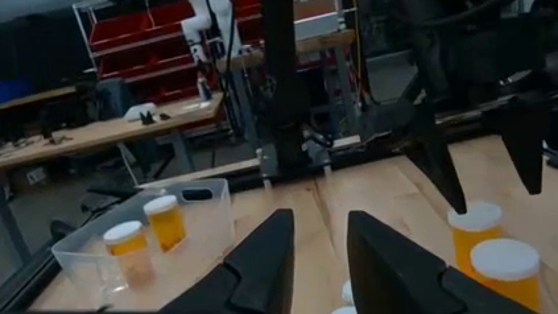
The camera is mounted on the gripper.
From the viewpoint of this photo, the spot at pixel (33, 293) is 0.57 m away.
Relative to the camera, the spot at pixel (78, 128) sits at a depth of 2.81 m.
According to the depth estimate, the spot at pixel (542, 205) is 0.48 m from the camera.
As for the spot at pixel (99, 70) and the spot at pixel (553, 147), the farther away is the spot at pixel (99, 70).
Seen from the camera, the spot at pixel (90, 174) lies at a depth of 3.95 m.
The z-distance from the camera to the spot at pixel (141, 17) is 4.01 m.
